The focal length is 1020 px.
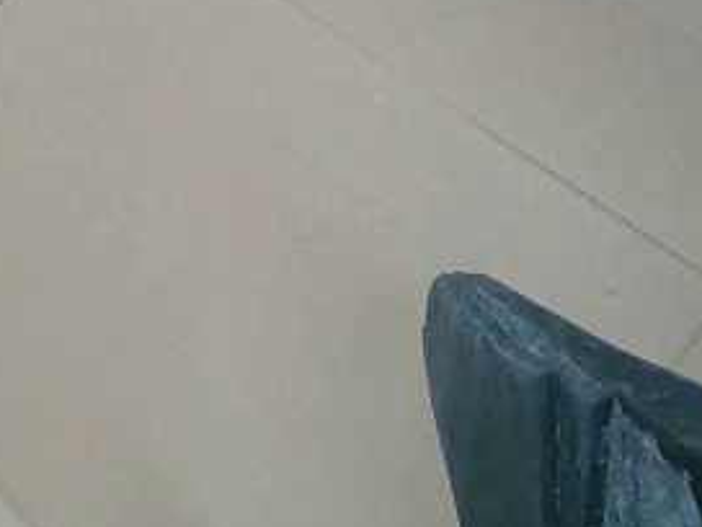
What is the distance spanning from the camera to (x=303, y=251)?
326 mm

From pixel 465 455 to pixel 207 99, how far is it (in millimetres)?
228

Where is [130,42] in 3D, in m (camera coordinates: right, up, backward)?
(-0.078, 0.078, -0.349)

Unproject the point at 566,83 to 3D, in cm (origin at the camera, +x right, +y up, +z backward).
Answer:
(6.5, 5.6, -32.2)

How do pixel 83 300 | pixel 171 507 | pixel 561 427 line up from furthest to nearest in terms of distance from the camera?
pixel 83 300, pixel 171 507, pixel 561 427

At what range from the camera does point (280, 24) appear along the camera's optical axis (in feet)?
1.11

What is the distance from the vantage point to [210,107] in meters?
0.34

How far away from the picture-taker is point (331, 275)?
1.056 feet

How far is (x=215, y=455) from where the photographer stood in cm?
31.1

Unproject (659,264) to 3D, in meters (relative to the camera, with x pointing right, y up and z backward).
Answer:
(0.085, 0.000, -0.302)

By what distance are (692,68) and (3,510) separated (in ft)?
0.82

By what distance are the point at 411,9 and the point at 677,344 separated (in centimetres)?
13.0

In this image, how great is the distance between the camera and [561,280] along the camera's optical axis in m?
0.31

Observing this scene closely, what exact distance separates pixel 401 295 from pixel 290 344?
1.45 inches

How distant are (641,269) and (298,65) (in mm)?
124

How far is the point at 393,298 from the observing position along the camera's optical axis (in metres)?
0.32

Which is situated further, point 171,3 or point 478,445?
point 171,3

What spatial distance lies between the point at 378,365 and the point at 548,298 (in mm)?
53

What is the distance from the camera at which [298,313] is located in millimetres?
319

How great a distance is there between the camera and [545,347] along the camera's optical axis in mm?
115

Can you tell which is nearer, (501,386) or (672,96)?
(501,386)

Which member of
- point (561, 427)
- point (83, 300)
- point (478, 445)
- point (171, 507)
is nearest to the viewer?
point (561, 427)

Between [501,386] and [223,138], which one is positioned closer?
[501,386]
